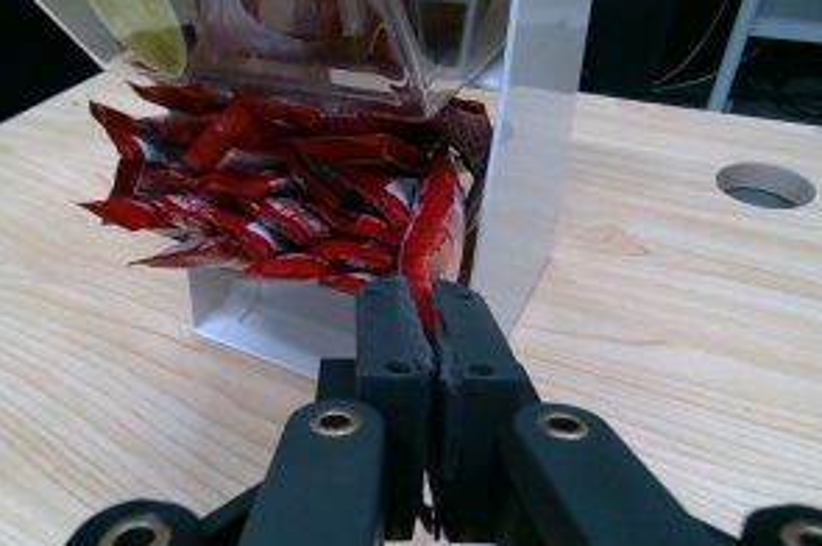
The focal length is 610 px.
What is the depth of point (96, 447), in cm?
25.1
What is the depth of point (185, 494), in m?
0.231
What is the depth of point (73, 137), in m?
0.471
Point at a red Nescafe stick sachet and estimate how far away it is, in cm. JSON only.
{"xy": [296, 188], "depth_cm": 19.9}
